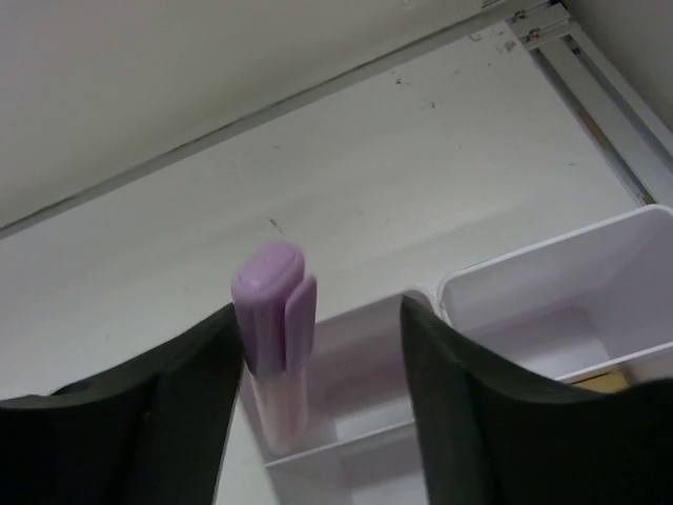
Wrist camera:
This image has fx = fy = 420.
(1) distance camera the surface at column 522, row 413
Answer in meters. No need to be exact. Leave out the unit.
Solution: 0.05
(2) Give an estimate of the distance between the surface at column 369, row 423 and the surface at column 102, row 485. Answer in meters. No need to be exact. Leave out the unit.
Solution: 0.24
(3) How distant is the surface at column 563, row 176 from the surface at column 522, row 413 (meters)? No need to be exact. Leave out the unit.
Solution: 0.31
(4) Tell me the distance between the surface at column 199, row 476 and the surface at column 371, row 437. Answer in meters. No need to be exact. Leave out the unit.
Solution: 0.10
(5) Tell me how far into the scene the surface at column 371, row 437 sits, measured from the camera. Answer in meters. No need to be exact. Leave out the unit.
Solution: 0.18
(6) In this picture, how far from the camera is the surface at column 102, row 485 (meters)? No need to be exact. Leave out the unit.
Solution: 0.06
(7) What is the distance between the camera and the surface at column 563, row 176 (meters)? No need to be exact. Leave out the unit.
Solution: 0.31
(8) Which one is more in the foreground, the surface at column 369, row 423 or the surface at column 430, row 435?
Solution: surface at column 430, row 435
